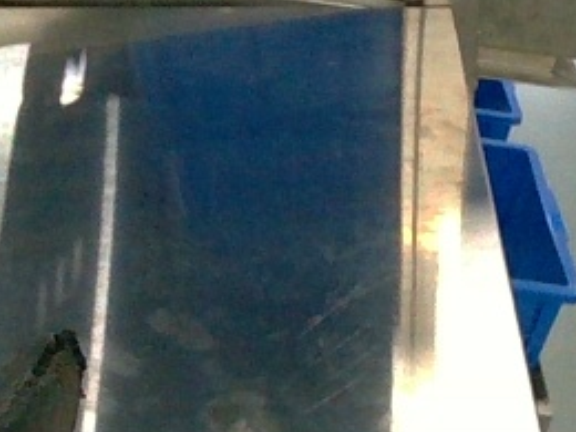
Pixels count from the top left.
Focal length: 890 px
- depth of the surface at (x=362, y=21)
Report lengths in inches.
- 28.6 inches.
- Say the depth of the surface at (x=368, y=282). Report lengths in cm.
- 44.1 centimetres.
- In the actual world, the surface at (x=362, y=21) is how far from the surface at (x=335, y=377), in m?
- 0.412 metres.
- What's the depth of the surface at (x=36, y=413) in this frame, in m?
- 0.095 metres.
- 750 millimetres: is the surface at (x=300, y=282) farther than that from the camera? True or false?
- False.
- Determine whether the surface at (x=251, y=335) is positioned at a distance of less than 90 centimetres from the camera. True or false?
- True.
